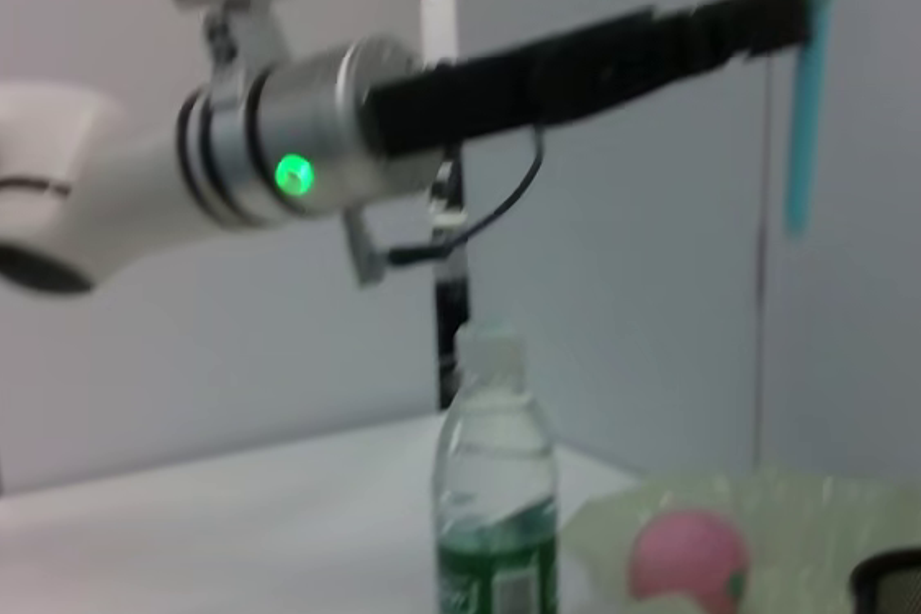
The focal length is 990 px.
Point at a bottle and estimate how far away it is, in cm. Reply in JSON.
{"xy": [496, 477], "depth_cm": 43.9}
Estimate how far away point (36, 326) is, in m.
0.79
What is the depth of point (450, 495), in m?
0.44
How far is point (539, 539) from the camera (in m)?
0.45
